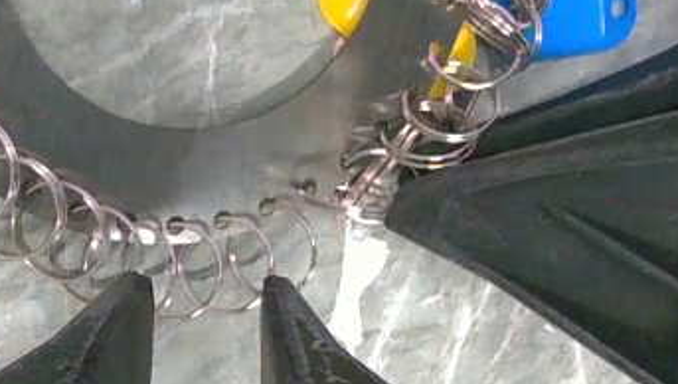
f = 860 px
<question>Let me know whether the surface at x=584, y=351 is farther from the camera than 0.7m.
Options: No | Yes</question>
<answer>No</answer>
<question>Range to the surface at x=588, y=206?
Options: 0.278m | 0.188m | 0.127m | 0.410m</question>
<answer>0.188m</answer>
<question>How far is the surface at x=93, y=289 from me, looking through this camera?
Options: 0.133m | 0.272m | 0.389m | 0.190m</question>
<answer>0.190m</answer>
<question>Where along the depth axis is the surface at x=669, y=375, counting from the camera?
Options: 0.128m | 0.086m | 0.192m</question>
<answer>0.192m</answer>
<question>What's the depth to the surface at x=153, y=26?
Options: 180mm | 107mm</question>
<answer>180mm</answer>
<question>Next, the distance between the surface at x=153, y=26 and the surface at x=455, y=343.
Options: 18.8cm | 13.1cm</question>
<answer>13.1cm</answer>
